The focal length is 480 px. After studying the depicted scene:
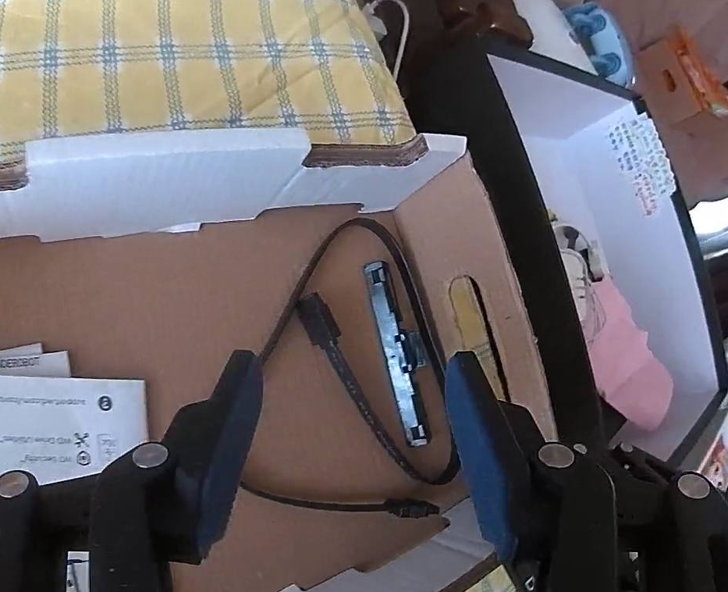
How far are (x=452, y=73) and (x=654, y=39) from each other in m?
1.249

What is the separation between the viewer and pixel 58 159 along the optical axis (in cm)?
10.9

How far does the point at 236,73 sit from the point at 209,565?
0.737ft

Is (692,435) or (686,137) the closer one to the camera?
(692,435)

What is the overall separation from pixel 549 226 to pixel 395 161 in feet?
0.384

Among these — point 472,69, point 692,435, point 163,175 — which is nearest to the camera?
point 163,175

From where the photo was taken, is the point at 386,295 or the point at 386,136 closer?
the point at 386,295

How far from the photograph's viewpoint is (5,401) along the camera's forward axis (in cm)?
12.7

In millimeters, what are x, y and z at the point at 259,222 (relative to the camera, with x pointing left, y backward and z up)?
(45, -204, 31)

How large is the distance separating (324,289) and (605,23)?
86.2 cm

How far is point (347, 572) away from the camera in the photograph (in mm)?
189

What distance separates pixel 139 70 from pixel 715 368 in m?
0.563

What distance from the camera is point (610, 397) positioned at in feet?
1.283

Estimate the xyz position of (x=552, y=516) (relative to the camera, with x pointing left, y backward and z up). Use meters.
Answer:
(-0.030, -0.069, -0.036)

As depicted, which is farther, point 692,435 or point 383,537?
point 692,435

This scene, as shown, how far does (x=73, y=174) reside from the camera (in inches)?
4.65

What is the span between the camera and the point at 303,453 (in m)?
0.193

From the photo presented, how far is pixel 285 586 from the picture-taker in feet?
0.574

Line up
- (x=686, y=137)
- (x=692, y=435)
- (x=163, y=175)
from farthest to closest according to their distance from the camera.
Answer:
(x=686, y=137), (x=692, y=435), (x=163, y=175)

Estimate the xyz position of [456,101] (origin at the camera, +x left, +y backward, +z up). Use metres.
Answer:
(-0.062, -0.300, 0.128)

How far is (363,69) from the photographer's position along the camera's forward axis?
260 mm

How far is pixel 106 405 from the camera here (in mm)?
151

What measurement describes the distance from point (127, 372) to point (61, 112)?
0.115 metres
